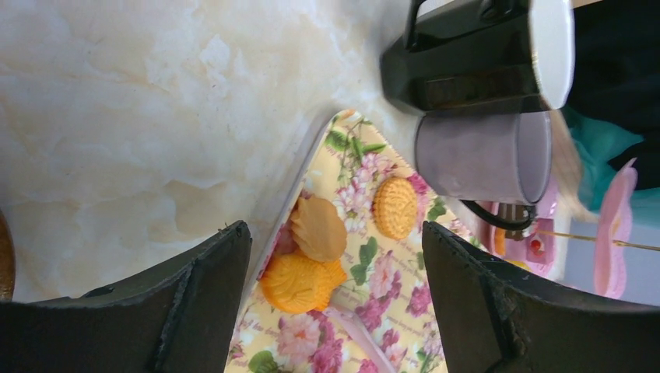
how far away is the orange snack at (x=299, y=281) from the gripper's fingertips in x, y and z? use inches and camera axes x right, y down, z forward, measuring from the fingertips.
Answer:
-0.8, 1.3, 1.4
